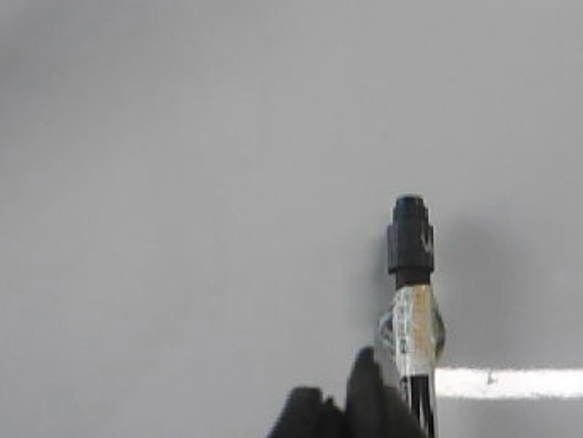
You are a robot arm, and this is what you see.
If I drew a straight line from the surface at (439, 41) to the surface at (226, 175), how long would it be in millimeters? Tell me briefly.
126 mm or so.
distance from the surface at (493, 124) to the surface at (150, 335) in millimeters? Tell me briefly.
Roughly 192 mm in a straight line.
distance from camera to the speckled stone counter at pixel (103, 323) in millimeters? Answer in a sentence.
I can't see the speckled stone counter here.
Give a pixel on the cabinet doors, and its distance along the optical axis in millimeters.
I don't see the cabinet doors anywhere in the frame.
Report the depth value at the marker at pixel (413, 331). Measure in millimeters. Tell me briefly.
353 mm from the camera.
